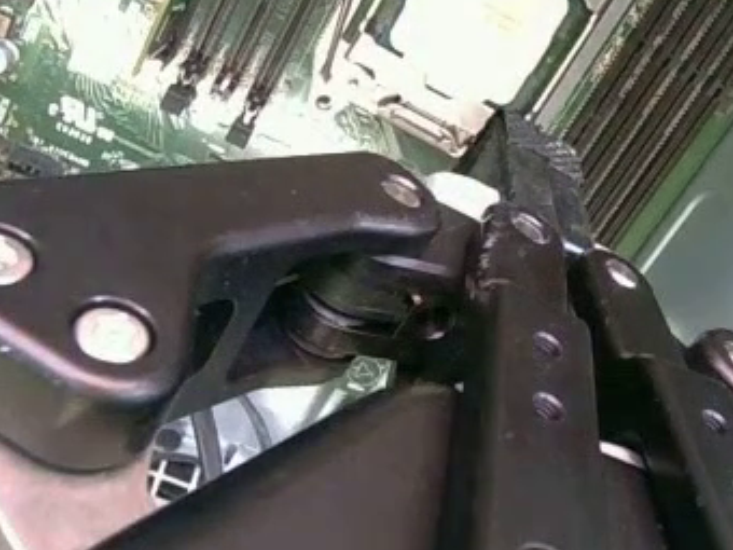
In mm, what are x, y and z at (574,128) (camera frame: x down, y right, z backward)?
(-48, 68, -270)

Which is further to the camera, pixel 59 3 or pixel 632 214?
pixel 632 214

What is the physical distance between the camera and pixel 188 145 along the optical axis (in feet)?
0.922

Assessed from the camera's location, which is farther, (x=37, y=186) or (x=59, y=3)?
(x=59, y=3)

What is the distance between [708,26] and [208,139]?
0.163 metres

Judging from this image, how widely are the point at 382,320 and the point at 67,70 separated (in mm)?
192

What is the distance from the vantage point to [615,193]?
0.280 meters

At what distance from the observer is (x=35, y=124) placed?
0.279 meters

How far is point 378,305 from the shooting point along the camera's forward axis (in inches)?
4.55

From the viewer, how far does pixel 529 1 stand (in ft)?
0.805

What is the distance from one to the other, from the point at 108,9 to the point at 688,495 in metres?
0.231

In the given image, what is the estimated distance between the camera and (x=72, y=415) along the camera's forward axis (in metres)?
0.071

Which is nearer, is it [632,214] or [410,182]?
[410,182]

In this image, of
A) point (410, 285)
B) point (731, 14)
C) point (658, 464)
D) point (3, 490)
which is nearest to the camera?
point (3, 490)

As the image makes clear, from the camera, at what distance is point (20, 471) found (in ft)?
0.240

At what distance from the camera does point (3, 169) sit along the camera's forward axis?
288 mm

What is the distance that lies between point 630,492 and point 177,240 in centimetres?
5.5

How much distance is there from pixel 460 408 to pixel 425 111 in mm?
188

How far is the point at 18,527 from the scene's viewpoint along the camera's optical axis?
0.227 feet

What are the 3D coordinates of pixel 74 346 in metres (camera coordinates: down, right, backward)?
(0.006, -0.023, -0.072)

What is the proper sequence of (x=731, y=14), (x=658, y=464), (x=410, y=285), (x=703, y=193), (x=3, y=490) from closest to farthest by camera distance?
(x=3, y=490), (x=658, y=464), (x=410, y=285), (x=731, y=14), (x=703, y=193)

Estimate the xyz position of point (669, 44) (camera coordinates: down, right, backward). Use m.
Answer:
(-0.071, 0.094, -0.253)

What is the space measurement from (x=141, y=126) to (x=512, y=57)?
0.392ft
